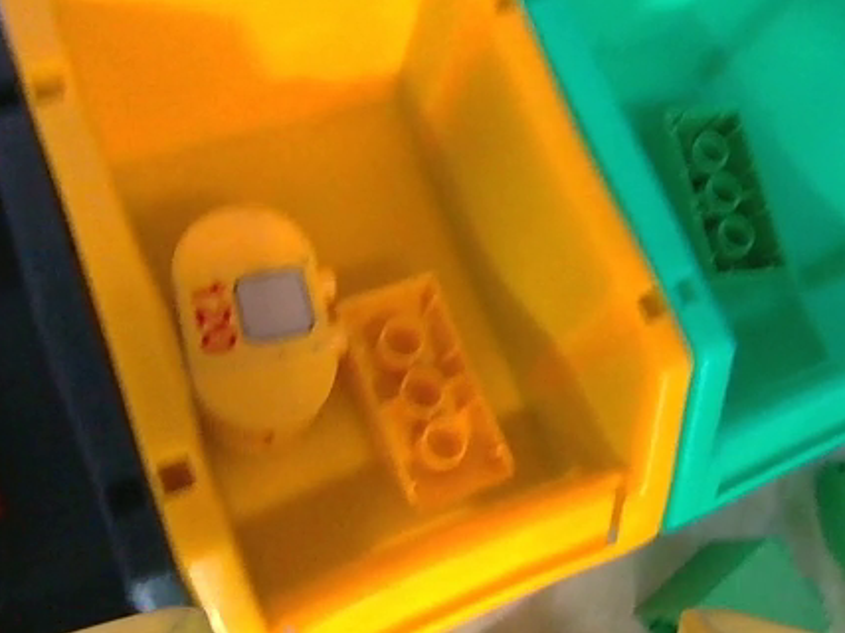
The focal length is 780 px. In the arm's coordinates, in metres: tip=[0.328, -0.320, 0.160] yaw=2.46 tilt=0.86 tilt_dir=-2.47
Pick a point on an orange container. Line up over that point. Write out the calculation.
Orange container: at (396, 604)
Going straight down, the gripper lands at: (343, 604)
Offset right in the image ≈ 0.014 m
Offset up in the image ≈ 0.001 m
Image right, in the arm's axes = (cos(yaw), sin(yaw)) = (cos(2.46), sin(2.46)) = (-0.777, 0.630)
Image up, in the arm's axes = (-sin(yaw), cos(yaw)) = (-0.630, -0.777)
Move = offset right · image right + offset up · image up = 0.014 · (-0.777, 0.630) + 0.001 · (-0.630, -0.777) = (-0.012, 0.008) m
Goal = tip + move = (0.328, -0.320) + (-0.012, 0.008) = (0.316, -0.312) m
Distance to move = √((-0.012)² + 0.008²) = 0.014 m
Lined up before moving (within 0.02 m)? 0.014 < 0.02, so yes
